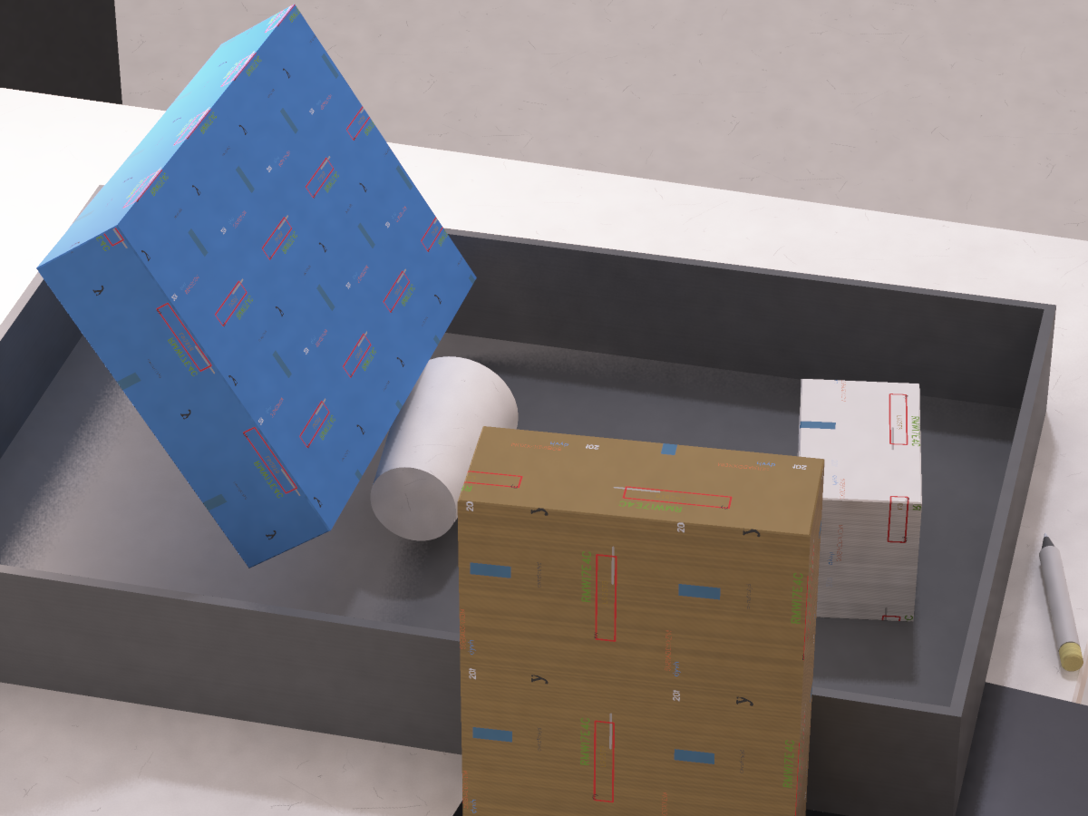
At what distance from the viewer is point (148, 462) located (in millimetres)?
2034

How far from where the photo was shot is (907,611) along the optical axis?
1.900m

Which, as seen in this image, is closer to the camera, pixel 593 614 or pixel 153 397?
pixel 593 614

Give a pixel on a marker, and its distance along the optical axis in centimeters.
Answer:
(1060, 607), 190.2 centimeters

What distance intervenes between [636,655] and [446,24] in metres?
2.822

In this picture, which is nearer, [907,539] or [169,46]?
[907,539]

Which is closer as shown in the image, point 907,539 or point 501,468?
point 501,468

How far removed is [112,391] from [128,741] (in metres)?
0.334

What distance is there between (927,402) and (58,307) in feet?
1.744

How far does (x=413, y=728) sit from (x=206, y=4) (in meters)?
2.742

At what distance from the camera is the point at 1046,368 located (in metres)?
2.033

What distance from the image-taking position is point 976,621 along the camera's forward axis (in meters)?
1.786

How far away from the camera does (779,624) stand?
1618mm

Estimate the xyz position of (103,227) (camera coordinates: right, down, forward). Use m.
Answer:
(-0.228, -0.094, 1.790)

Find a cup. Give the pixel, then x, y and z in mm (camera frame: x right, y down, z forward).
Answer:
(437, 445), at (-60, 21, 1937)

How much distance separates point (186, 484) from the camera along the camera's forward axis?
2.016 metres

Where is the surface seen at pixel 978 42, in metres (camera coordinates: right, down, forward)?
(0.549, -0.462, 4.354)

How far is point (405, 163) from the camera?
7.669 feet

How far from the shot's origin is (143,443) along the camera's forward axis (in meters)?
2.051
